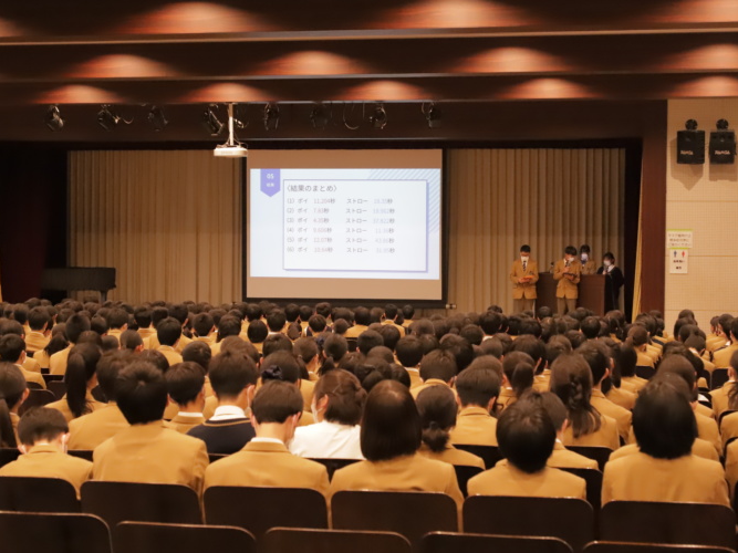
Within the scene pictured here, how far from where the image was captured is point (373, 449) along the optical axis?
3061 millimetres

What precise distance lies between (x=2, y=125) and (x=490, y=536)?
13958 millimetres

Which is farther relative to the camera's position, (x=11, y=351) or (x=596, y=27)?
(x=596, y=27)

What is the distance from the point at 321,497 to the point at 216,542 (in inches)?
18.6

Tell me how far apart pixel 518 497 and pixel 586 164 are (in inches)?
579

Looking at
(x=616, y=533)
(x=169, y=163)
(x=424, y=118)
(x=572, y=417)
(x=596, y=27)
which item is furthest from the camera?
(x=169, y=163)

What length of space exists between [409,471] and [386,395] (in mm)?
256

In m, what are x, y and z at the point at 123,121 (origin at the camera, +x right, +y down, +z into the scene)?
(-3.70, -2.34, 14.21)

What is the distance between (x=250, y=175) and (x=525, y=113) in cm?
470

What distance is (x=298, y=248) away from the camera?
50.9 feet

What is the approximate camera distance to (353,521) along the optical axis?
2.84m

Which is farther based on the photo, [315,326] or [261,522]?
[315,326]

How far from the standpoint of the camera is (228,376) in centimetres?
395

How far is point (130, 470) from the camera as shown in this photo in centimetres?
336

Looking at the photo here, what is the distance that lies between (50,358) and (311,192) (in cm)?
892

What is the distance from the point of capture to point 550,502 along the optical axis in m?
2.78

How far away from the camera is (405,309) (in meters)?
10.8

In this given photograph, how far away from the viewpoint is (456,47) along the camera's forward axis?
977 centimetres

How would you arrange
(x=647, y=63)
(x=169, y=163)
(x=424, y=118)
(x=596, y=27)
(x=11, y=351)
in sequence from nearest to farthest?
(x=11, y=351) → (x=596, y=27) → (x=647, y=63) → (x=424, y=118) → (x=169, y=163)

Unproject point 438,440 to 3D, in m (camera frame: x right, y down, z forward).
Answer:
(0.27, 0.63, 3.62)

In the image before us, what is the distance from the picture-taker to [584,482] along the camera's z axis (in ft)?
10.2

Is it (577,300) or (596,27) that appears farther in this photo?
(577,300)

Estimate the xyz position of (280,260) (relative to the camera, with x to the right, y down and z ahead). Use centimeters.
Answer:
(-146, -26, 1557)
